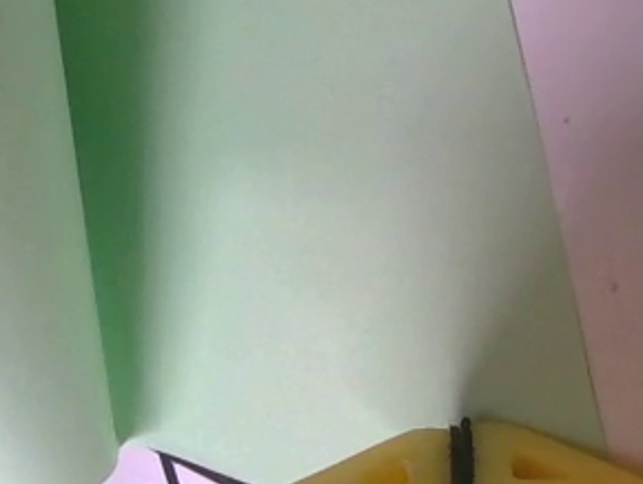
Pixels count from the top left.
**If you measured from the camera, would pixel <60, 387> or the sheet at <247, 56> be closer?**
sheet at <247, 56>

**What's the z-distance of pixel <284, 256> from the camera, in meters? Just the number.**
0.107

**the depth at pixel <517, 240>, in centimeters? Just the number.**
7.9

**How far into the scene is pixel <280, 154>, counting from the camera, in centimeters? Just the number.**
10.0

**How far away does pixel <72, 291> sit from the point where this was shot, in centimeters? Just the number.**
12.4

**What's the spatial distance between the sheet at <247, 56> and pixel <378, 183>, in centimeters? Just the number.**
2.1

